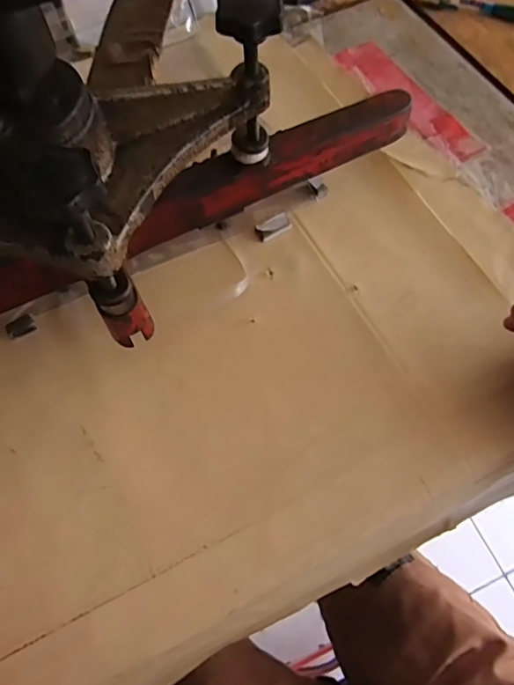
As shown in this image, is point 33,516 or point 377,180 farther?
point 377,180

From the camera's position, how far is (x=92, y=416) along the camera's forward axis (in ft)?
1.114

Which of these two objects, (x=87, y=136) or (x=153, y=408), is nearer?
(x=87, y=136)

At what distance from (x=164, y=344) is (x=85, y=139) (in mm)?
150

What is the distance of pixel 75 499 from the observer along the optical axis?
1.039ft

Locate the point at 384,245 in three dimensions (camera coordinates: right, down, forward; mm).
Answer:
(96, -73, 394)

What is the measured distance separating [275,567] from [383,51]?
1.553 feet

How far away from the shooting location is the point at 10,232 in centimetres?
25.4

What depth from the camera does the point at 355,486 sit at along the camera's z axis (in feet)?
1.033

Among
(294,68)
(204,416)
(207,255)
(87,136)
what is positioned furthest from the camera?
(294,68)

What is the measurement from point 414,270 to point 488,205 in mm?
91

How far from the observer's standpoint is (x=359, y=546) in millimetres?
306

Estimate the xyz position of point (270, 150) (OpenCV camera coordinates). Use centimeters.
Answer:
(0.9, -12.8, 34.9)

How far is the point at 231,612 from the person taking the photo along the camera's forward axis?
29.2 cm

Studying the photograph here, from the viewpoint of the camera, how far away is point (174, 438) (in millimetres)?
329

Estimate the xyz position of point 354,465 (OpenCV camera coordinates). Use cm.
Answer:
(5.9, 7.5, 32.0)

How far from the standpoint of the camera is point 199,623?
28.9 cm

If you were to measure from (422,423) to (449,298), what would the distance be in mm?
98

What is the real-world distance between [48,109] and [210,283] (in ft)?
0.556

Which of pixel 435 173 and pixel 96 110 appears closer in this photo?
pixel 96 110

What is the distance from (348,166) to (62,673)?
1.291ft

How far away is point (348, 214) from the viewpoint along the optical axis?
1.342 ft

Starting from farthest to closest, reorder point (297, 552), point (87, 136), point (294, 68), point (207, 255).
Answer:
point (294, 68) > point (207, 255) > point (297, 552) > point (87, 136)
